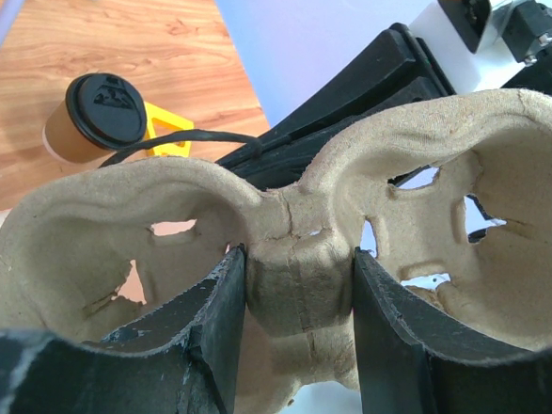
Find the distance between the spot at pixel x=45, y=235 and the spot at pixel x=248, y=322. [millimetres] 75 millimetres
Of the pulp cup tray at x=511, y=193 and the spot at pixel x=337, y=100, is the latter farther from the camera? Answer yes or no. yes
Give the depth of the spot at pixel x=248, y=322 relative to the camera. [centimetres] 14.1 centimetres
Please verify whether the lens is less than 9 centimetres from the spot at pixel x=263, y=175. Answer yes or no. no
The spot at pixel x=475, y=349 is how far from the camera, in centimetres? 6.3 centimetres
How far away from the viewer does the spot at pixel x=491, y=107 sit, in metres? 0.119 metres
